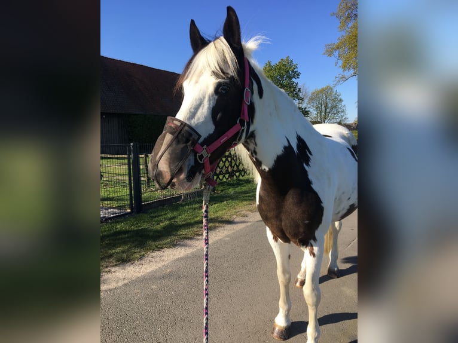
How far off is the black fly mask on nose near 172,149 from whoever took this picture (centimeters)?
106.6
